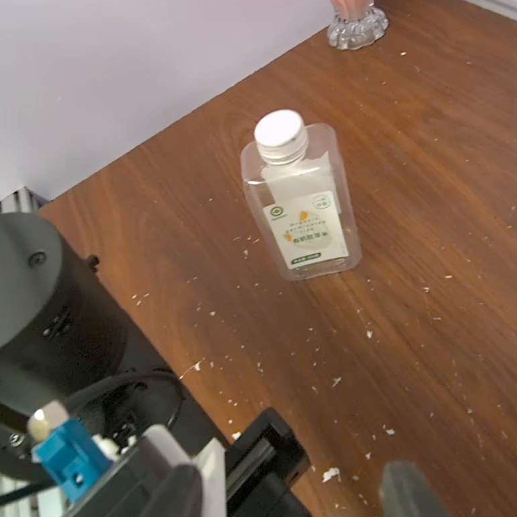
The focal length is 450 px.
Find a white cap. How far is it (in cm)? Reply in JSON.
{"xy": [280, 131], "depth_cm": 34.3}
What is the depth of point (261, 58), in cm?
72.6
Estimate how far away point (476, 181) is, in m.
0.469
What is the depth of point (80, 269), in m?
0.200
